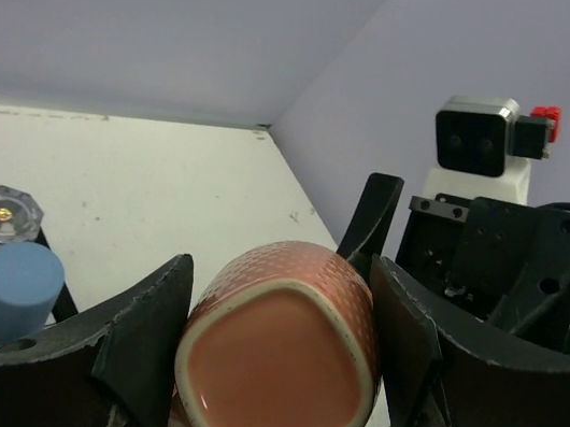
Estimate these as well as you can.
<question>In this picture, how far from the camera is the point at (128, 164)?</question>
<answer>about 70.8 cm</answer>
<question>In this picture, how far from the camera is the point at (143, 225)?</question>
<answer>about 65.5 cm</answer>
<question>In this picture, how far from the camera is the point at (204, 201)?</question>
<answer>about 77.6 cm</answer>
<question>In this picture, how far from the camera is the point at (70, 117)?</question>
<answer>about 68.3 cm</answer>
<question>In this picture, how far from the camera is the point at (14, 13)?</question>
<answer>about 54.2 cm</answer>
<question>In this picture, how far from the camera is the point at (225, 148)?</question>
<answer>about 91.1 cm</answer>
